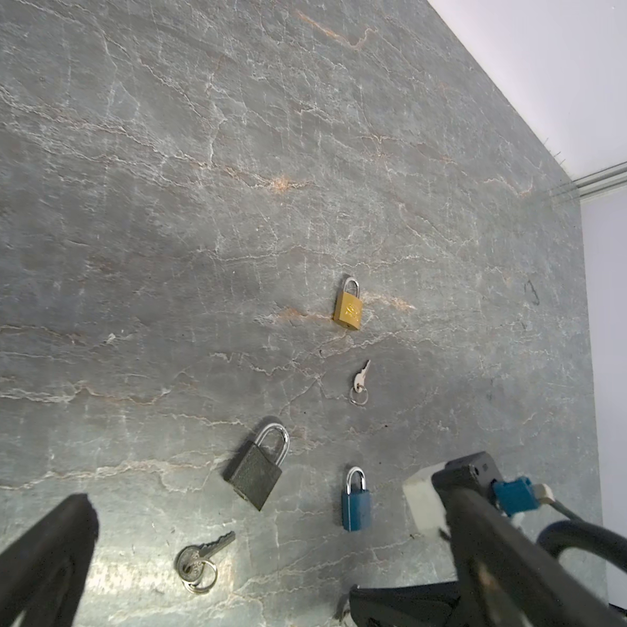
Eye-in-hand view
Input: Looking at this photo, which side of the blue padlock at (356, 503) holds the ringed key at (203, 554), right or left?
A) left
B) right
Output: A
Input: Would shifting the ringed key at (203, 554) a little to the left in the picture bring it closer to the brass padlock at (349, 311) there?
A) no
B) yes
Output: A
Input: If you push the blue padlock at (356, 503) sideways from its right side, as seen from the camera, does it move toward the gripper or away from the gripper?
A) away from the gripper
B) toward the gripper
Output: B
